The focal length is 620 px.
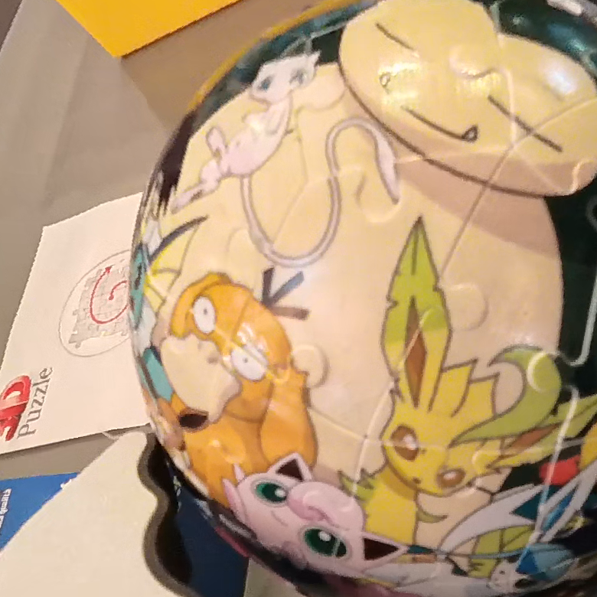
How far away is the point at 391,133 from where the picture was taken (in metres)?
0.089

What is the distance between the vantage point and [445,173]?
0.085 m

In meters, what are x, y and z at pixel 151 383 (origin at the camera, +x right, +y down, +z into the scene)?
(-0.023, 0.016, 0.111)

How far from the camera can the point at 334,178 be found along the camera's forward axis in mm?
90

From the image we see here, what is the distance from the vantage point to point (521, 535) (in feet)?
0.270

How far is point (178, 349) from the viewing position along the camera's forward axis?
10.2 centimetres

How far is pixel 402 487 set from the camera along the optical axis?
0.084 meters

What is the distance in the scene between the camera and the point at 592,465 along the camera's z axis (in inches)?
3.12

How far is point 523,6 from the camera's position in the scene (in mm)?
97

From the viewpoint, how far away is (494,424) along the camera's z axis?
79mm
